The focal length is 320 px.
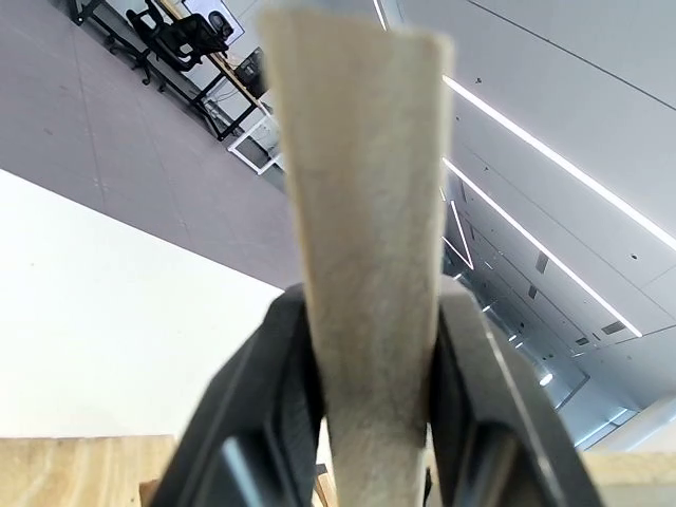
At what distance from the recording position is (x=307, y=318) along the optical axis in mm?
68

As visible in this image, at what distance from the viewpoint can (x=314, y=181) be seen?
0.06 m

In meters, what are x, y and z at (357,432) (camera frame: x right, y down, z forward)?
(0.002, 0.037, 0.073)

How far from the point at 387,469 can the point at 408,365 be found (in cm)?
3.2

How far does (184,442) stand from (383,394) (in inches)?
1.49

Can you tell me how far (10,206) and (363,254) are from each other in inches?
16.53

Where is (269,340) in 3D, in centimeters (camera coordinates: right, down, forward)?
(-1.6, 1.4, 6.2)

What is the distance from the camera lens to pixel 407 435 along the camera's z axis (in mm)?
73

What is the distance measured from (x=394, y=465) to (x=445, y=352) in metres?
0.04

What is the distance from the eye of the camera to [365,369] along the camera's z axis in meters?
0.07

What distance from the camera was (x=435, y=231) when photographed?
58 millimetres

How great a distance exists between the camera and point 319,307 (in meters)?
0.06

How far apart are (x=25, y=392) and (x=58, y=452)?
5.0cm

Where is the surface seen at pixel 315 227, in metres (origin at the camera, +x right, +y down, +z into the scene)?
(-0.006, -0.008, 0.057)

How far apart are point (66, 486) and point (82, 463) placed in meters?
0.02

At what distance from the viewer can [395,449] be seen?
0.246ft

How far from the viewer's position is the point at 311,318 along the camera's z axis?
0.204ft

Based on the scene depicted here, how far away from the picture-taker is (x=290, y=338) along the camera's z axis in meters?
0.06
